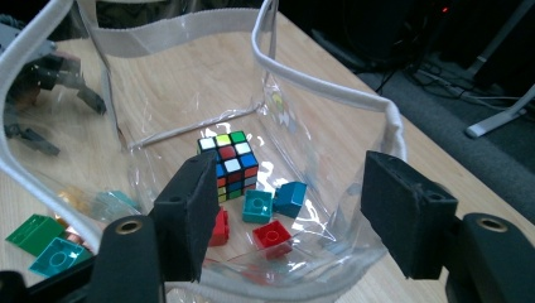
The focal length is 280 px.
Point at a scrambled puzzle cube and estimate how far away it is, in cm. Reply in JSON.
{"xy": [236, 167], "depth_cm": 29.1}
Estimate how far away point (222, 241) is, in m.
0.29
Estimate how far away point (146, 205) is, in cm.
31.4
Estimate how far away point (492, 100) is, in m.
1.63
